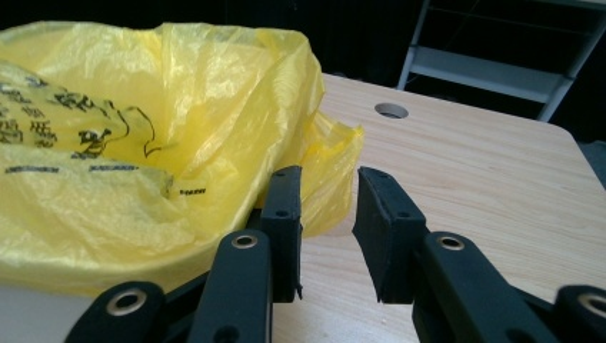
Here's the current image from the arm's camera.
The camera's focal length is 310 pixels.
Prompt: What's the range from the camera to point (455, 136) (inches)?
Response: The camera is 16.3 inches from point (455, 136).

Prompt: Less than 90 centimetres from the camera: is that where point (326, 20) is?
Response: no

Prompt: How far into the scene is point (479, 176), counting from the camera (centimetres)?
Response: Roughly 34.7 centimetres from the viewpoint.

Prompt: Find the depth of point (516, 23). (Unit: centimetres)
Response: 154.9 centimetres or so.

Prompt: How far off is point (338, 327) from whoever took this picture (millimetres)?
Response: About 203 millimetres.

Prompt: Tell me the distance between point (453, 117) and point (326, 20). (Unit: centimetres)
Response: I get 179.1 centimetres.

